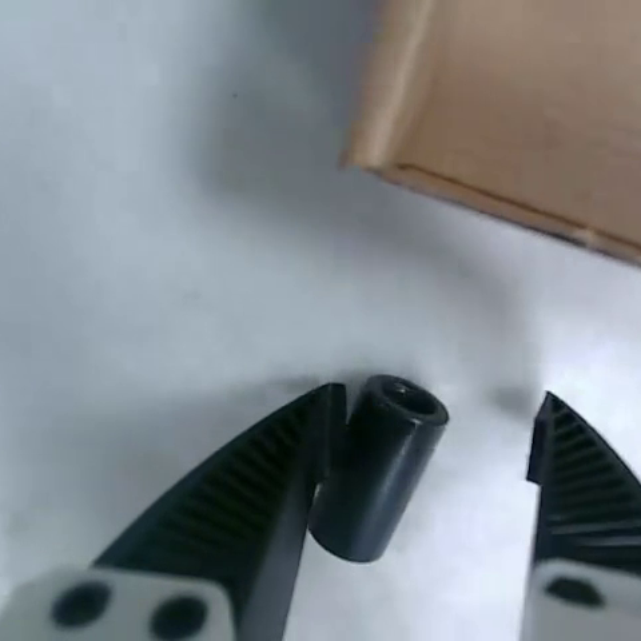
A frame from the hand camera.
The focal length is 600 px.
Could you tell me the width of the short black cylindrical sleeve @ [379, 468]? Answer in cm. Just the number. Answer: 1.7
What size is the short black cylindrical sleeve @ [379, 468] along its longest edge? Answer in cm. Just the number. Answer: 4.0
Tell me how far into the scene the short black cylindrical sleeve @ [379, 468] sits, measured from the camera. Answer in cm. Just the number. Answer: 12.1
